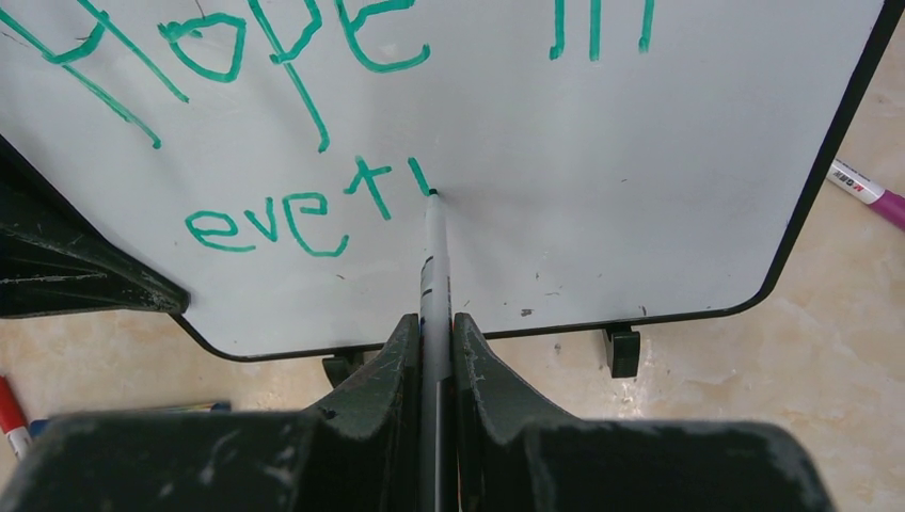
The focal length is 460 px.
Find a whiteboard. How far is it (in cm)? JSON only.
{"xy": [607, 125], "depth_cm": 16.1}
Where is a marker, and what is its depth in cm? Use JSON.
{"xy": [872, 197], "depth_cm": 23.2}
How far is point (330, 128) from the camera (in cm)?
16.3
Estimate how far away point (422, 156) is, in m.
0.172
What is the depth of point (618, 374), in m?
0.237
